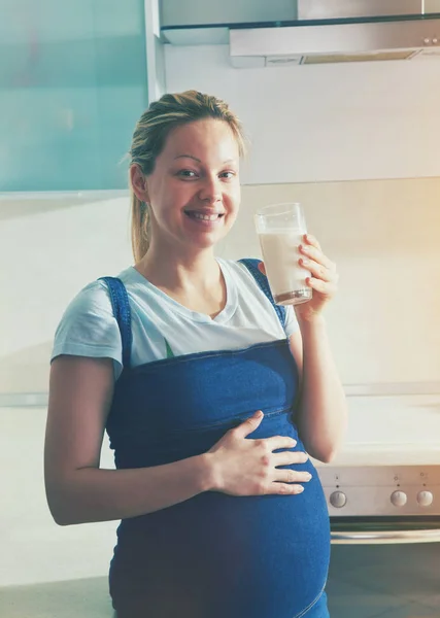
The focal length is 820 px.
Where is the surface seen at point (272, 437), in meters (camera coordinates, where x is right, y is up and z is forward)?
(0.08, -0.19, 1.20)

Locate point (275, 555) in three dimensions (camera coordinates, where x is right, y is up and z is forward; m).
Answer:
(0.08, -0.36, 1.19)

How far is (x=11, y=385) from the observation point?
2.59m

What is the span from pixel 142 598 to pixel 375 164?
5.30ft

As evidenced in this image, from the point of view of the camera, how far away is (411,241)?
2.48 m

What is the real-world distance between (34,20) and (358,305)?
48.5 inches

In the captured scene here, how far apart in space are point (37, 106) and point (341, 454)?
1.18m

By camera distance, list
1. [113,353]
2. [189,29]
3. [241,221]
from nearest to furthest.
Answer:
[113,353] < [189,29] < [241,221]

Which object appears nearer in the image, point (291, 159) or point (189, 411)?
point (189, 411)

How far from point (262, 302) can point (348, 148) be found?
121 cm

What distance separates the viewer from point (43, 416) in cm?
247

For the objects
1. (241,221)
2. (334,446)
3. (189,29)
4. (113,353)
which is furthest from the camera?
(241,221)

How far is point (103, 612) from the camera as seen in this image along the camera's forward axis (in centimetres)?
132

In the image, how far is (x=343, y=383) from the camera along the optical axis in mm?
2518

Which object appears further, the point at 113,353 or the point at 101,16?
the point at 101,16

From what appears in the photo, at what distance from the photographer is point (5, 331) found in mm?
2582

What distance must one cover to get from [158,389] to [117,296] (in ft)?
0.49

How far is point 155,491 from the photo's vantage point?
3.52 feet

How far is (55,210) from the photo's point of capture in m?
2.52

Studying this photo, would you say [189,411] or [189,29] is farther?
[189,29]

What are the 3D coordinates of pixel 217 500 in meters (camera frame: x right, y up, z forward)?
(0.00, -0.27, 1.16)

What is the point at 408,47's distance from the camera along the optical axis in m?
1.95

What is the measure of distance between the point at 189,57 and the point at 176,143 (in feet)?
4.08
